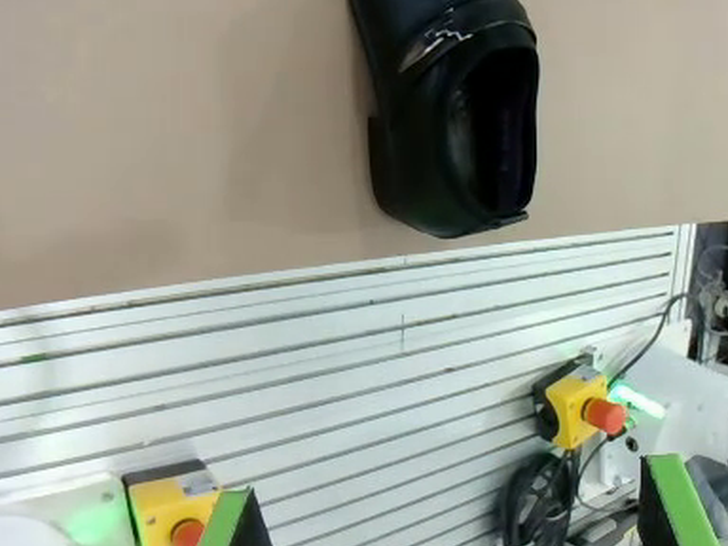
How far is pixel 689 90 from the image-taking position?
2.060 ft

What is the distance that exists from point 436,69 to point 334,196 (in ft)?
0.36

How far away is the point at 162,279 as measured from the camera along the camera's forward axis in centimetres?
38.8

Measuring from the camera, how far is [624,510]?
3.192 feet

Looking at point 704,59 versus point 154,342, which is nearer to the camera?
point 154,342

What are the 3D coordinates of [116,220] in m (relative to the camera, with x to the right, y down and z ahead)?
(-0.138, -0.029, 0.366)

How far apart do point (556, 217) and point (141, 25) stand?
1.195ft

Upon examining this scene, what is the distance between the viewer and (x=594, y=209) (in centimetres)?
58.5

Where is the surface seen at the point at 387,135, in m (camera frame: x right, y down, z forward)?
(0.013, -0.083, 0.408)

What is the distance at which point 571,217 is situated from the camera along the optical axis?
568 mm

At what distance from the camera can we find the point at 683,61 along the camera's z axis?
614 mm

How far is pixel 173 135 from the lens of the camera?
0.37m

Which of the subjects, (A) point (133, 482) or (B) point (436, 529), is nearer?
(A) point (133, 482)

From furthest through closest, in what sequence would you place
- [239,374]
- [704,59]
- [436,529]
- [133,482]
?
[436,529] > [704,59] > [239,374] > [133,482]

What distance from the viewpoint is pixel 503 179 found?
0.41 meters

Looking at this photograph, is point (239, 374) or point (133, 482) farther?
point (239, 374)

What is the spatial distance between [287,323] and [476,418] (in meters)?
0.28

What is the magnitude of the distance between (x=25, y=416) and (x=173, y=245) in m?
0.23

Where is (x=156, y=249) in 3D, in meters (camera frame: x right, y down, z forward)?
(-0.119, -0.014, 0.382)

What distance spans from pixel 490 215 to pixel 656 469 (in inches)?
11.14

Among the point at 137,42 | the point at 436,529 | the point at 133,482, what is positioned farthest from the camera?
the point at 436,529

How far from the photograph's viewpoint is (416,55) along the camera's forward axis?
0.37 m

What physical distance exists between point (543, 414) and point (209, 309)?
0.45 m
